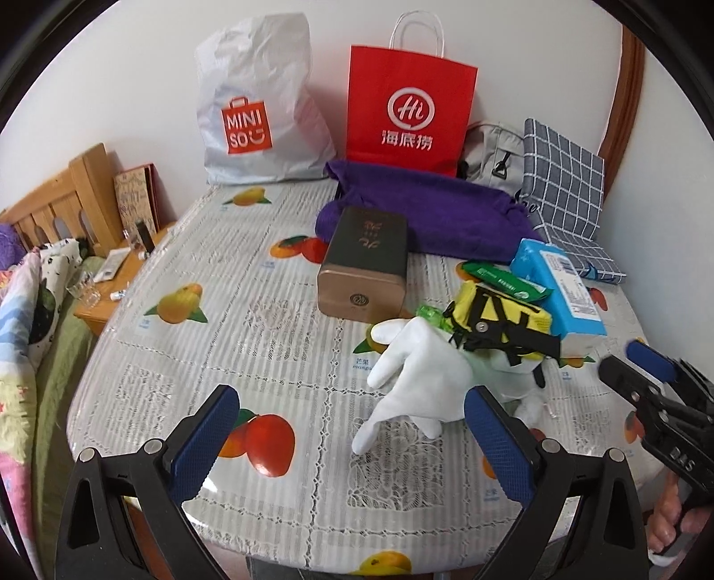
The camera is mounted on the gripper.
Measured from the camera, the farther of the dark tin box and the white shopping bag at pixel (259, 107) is the white shopping bag.
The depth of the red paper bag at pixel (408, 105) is 0.383m.
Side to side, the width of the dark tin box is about 0.076m.
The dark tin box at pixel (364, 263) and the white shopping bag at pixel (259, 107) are 0.321m apart.
